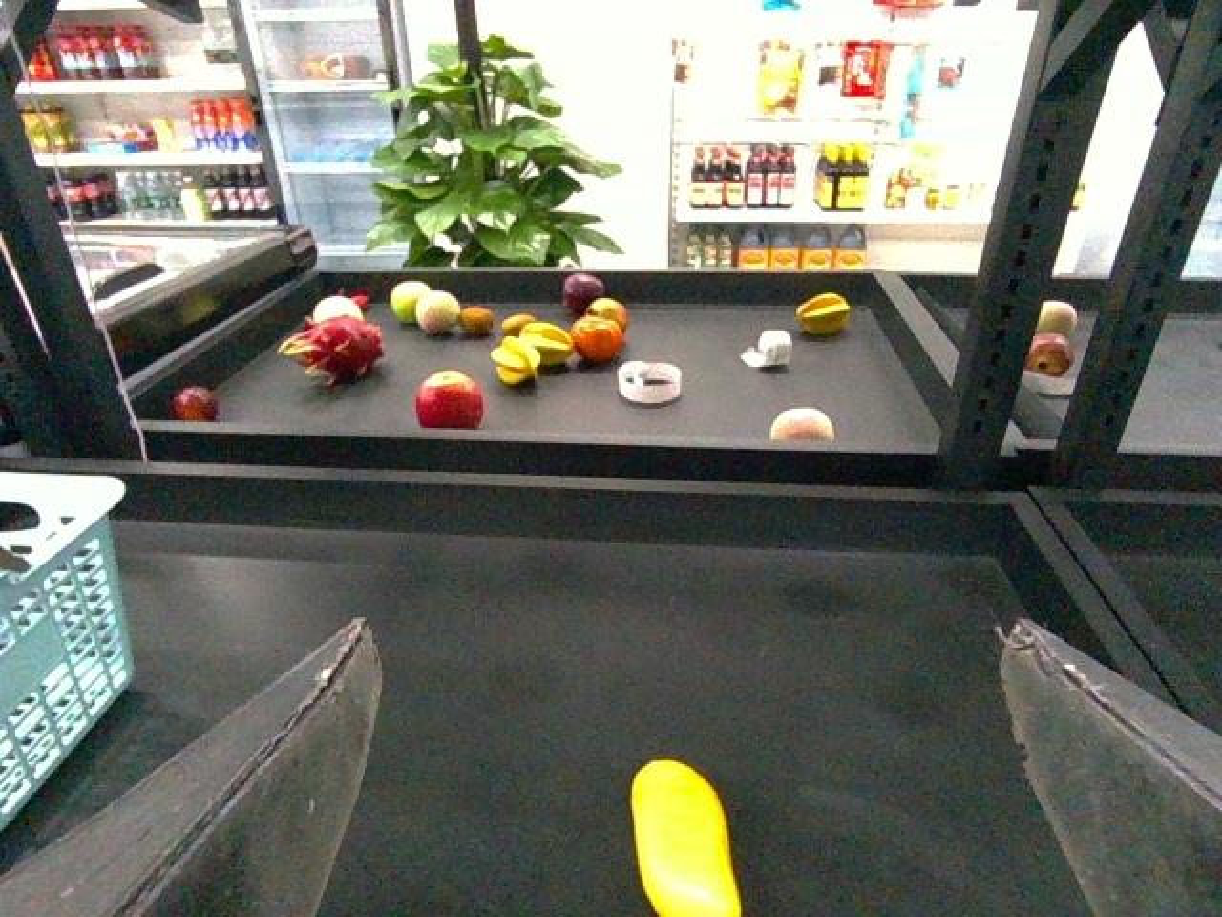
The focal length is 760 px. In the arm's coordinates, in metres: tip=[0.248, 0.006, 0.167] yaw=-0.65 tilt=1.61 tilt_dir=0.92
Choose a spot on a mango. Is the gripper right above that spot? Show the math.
Mango: pixel (684, 837)
Spot straight below the gripper: below the picture
Error right in the picture ≈ 0.027 m
Error up in the picture ≈ 0.243 m
Picture right, in the arm's axes = (cos(yaw), sin(yaw)) = (cos(-0.65), sin(-0.65)) = (0.796, -0.605)
Picture up, in the arm's axes = (-sin(yaw), cos(yaw)) = (0.605, 0.796)
Move = error right · picture right + error up · picture up = 0.027 · (0.796, -0.605) + 0.243 · (0.605, 0.796) = (0.169, 0.177) m
New position = tip + move = (0.248, 0.006) + (0.169, 0.177) = (0.417, 0.183) m
Distance to move = √(0.169² + 0.177²) = 0.245 m
Lined up (within 0.02 m)? 0.245 ≥ 0.02, so no
